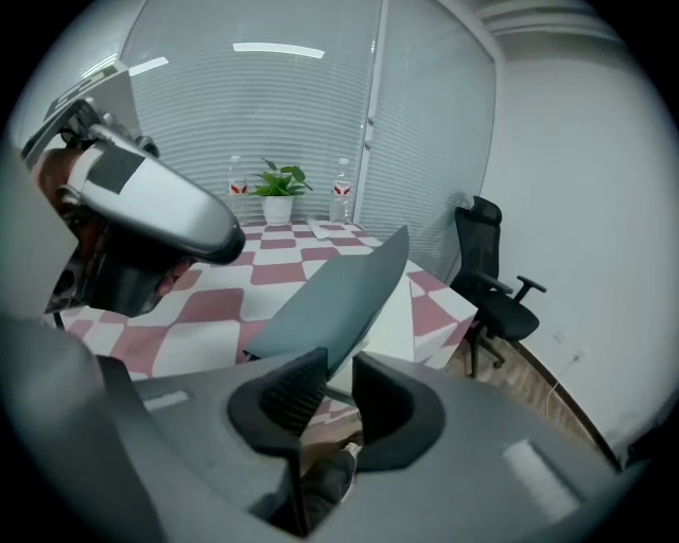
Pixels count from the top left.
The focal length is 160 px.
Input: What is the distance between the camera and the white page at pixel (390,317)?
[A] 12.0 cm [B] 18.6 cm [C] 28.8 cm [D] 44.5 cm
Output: B
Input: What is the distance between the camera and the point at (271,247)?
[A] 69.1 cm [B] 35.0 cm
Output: B
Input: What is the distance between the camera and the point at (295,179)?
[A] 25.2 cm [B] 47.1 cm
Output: B
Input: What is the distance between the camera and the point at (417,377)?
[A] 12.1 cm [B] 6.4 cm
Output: B
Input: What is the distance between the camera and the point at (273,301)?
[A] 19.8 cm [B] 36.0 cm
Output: A
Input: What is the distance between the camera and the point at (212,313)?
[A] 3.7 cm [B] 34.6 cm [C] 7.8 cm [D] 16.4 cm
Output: D
